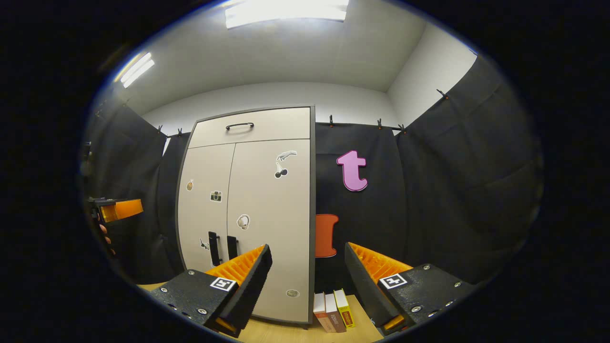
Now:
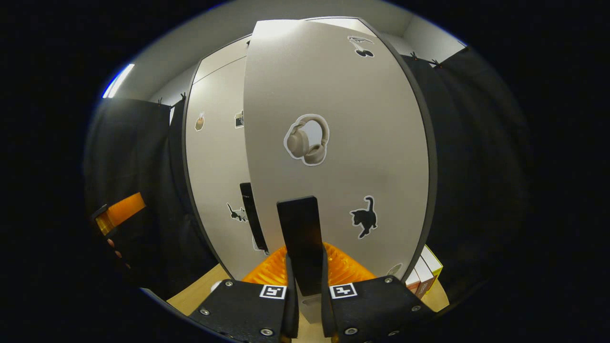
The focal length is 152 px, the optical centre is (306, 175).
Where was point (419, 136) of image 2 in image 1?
[300, 225]
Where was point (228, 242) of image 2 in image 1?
[195, 261]
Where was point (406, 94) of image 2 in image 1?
[299, 199]
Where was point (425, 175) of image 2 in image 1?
[303, 247]
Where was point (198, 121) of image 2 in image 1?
[188, 184]
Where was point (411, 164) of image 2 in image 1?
[291, 240]
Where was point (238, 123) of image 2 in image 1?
[212, 198]
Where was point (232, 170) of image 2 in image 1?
[204, 223]
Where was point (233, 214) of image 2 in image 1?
[202, 245]
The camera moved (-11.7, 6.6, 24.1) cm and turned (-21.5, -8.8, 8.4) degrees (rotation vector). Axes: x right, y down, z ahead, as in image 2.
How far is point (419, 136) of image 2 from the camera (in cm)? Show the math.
In image 1: (300, 225)
Lens distortion: too large to triangulate
Estimated depth: about 18.3 cm
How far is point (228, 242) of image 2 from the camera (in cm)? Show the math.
In image 1: (195, 261)
Lens distortion: too large to triangulate
Estimated depth: about 32.2 cm
